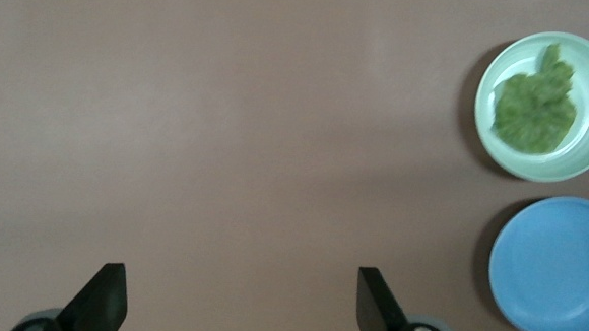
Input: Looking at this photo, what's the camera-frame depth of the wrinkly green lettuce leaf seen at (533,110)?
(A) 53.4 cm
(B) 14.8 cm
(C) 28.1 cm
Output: A
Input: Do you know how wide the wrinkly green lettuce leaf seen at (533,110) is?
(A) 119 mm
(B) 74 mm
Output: A
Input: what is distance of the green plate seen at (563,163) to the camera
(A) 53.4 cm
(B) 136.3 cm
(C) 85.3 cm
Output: A
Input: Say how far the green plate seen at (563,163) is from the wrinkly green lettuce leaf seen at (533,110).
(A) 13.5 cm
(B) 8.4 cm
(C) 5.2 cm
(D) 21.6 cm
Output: B
